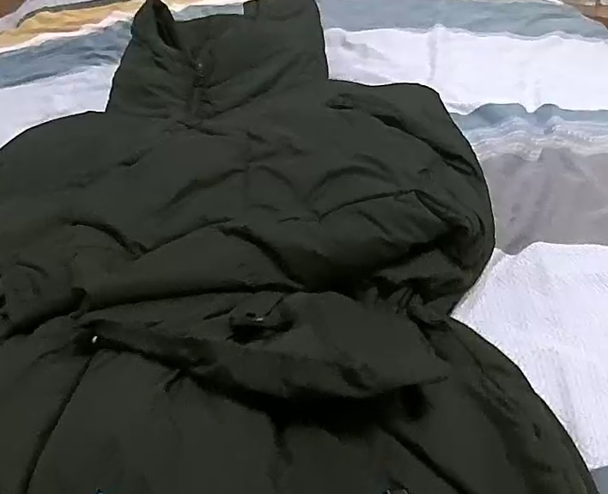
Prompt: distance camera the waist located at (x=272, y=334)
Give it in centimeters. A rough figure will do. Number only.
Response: 24

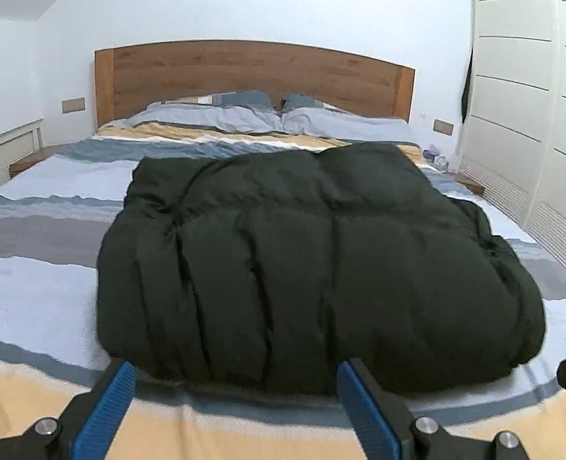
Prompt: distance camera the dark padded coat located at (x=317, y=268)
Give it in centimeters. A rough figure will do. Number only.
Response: 23

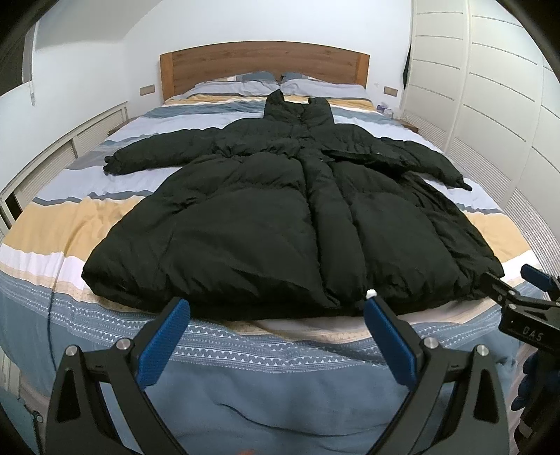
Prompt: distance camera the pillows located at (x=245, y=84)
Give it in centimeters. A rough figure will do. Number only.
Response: 131

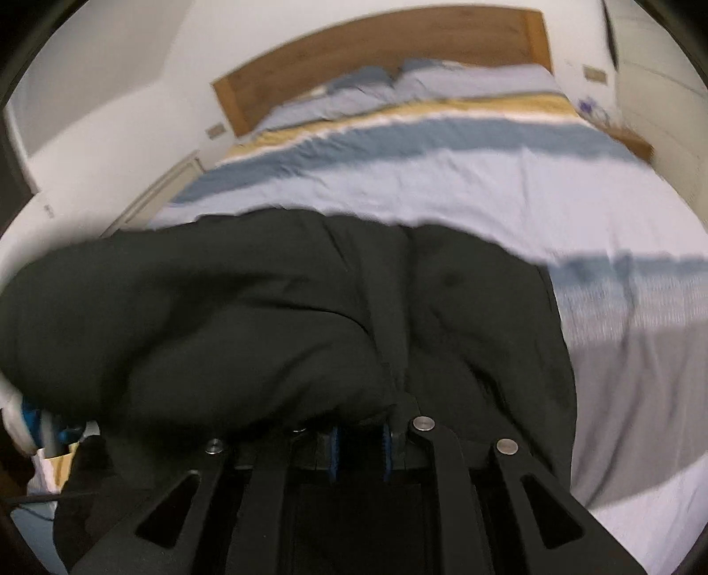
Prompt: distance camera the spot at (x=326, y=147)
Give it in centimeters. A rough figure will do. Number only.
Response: 70

